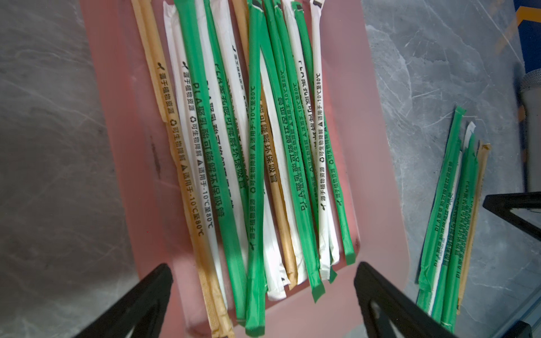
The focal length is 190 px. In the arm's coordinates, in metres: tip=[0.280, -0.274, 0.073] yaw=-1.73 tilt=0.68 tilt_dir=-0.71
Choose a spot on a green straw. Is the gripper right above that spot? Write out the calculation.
Green straw: at (215, 171)
Where the gripper would land: (241, 246)
Offset right in the image ≈ -0.020 m
Offset up in the image ≈ 0.050 m
Image right, in the arm's axes = (cos(yaw), sin(yaw)) = (cos(-1.73), sin(-1.73)) = (-0.159, -0.987)
Image up, in the arm's axes = (-sin(yaw), cos(yaw)) = (0.987, -0.159)
Move = offset right × image right + offset up × image up = -0.020 × (-0.159, -0.987) + 0.050 × (0.987, -0.159) = (0.053, 0.012) m
Target = tip + move = (0.280, -0.274) + (0.053, 0.012) = (0.333, -0.262) m
Length of the move = √(0.053² + 0.012²) = 0.054 m
Lined up (within 0.02 m)? 0.054 ≥ 0.02, so no
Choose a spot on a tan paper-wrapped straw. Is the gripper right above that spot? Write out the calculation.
Tan paper-wrapped straw: at (485, 148)
Where the gripper would land: (241, 246)
Offset right in the image ≈ 0.389 m
Offset up in the image ≈ 0.095 m
Image right, in the arm's axes = (cos(yaw), sin(yaw)) = (cos(-1.73), sin(-1.73)) = (-0.159, -0.987)
Image up, in the arm's axes = (-sin(yaw), cos(yaw)) = (0.987, -0.159)
Move = offset right × image right + offset up × image up = 0.389 × (-0.159, -0.987) + 0.095 × (0.987, -0.159) = (0.032, -0.399) m
Target = tip + move = (0.280, -0.274) + (0.032, -0.399) = (0.312, -0.673) m
Length of the move = √(0.032² + (-0.399)²) = 0.400 m
Lined up (within 0.02 m)? 0.400 ≥ 0.02, so no
